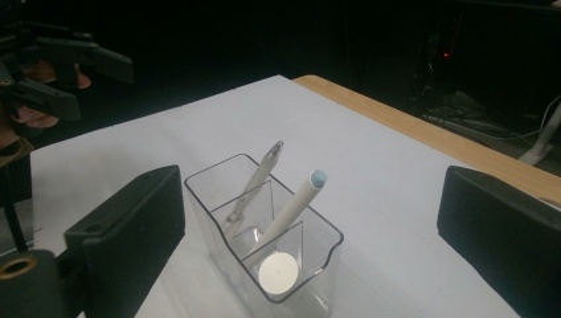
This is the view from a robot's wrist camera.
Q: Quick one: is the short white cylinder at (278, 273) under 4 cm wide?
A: Yep
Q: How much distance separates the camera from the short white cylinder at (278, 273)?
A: The short white cylinder at (278, 273) sits about 18.5 cm away.
